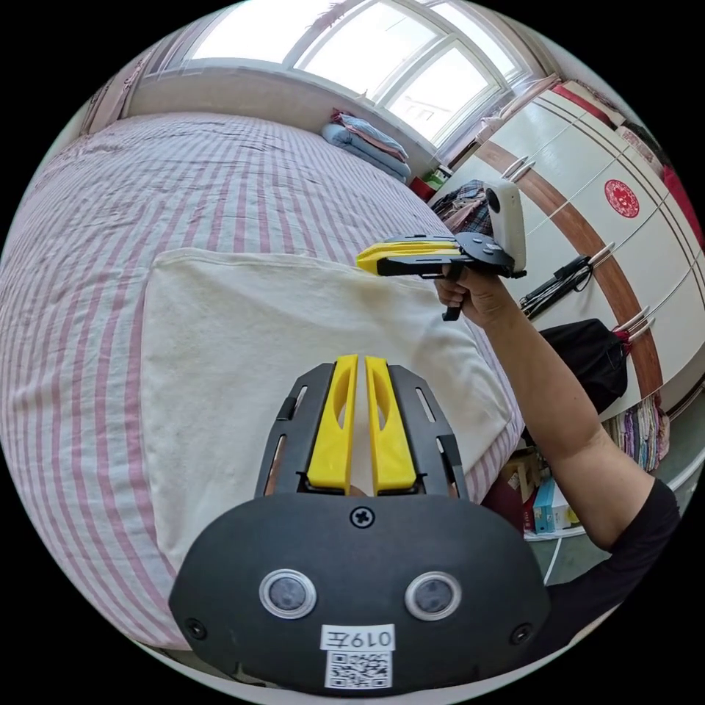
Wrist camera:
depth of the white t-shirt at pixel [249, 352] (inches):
10.0
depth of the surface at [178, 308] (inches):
8.4
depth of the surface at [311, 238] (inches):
18.3
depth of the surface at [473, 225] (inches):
77.5
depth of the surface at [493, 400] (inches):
21.9
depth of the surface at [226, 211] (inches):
13.9
